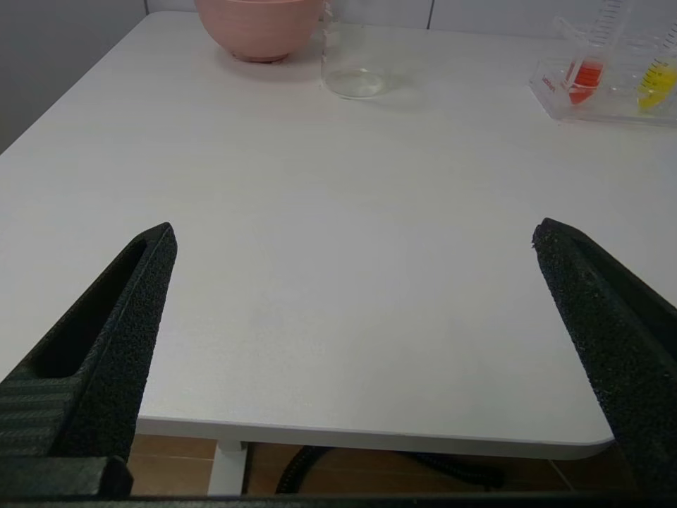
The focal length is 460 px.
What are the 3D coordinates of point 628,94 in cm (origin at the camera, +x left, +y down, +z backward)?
(-29.1, -16.0, -46.2)

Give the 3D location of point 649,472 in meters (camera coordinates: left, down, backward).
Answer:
(-0.052, 0.037, -0.078)

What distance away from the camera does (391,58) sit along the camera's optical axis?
0.541 meters

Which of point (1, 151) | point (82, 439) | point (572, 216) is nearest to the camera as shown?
point (82, 439)

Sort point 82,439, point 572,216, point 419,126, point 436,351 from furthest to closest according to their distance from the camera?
point 419,126 → point 572,216 → point 436,351 → point 82,439

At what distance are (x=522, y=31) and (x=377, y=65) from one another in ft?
0.886

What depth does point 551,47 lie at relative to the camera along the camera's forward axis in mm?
611

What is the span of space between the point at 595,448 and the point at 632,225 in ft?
0.641

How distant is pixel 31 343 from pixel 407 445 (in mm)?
208

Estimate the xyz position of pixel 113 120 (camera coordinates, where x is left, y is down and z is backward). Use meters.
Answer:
(0.206, -0.122, -0.406)

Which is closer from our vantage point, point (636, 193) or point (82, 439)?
point (82, 439)

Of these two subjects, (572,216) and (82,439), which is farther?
(572,216)

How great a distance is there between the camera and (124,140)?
1.262 feet

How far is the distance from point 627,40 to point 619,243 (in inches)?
9.85

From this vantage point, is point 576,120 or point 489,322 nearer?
point 489,322

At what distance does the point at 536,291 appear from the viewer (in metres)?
0.297

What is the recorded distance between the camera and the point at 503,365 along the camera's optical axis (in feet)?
0.840

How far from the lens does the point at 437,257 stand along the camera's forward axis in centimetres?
31.2

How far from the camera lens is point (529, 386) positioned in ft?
0.811

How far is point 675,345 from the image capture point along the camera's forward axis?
0.272 ft

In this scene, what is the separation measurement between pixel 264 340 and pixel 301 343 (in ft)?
0.068

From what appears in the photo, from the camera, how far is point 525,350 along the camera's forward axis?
26.4cm

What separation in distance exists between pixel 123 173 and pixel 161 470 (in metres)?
0.685
